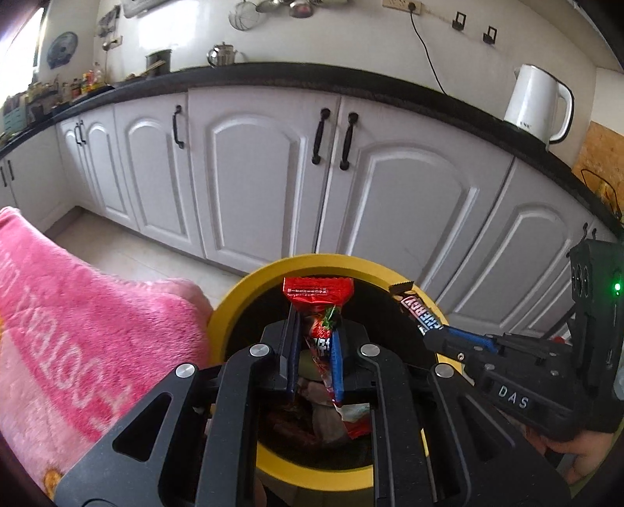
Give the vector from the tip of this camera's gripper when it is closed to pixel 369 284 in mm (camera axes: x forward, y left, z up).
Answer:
(181, -77, -13)

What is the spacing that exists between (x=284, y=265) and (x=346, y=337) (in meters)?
0.21

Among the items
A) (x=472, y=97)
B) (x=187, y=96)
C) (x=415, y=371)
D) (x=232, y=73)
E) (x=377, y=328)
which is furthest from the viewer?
(x=472, y=97)

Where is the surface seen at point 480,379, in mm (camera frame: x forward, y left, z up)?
(96, -96, -74)

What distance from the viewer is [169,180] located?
25.91 inches

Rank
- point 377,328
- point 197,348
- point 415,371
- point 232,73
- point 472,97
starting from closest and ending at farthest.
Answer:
point 415,371 → point 197,348 → point 377,328 → point 232,73 → point 472,97

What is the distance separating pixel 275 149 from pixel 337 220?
22.8 cm

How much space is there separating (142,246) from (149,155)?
524 millimetres

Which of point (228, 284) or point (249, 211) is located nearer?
point (249, 211)

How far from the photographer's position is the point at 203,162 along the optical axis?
58.5 cm

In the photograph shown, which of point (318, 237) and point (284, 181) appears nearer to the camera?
point (284, 181)

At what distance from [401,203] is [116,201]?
115.1 centimetres

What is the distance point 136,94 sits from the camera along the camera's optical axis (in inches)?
18.49

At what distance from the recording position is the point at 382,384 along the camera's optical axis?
0.06 metres

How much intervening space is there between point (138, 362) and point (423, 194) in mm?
554

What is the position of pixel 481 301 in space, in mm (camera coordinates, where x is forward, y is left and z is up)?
(609, -538, -167)

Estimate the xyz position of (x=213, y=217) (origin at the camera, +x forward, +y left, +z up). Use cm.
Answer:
(70.0, 30.6, 9.7)

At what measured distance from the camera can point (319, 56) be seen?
30.27 inches

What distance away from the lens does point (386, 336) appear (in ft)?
1.05

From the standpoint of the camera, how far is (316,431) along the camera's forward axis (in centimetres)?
28.9

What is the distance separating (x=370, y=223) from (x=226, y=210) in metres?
0.41

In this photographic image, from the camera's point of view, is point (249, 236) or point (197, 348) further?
point (249, 236)

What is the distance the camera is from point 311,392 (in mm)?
344

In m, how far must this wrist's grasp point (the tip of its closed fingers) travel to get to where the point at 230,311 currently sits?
0.14

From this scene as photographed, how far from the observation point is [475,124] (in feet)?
1.11

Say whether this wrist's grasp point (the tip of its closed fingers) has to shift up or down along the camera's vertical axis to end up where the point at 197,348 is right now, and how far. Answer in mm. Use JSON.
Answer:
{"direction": "down", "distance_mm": 44}

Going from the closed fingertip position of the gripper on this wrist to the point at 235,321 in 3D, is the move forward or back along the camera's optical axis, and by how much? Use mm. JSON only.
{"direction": "forward", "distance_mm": 109}
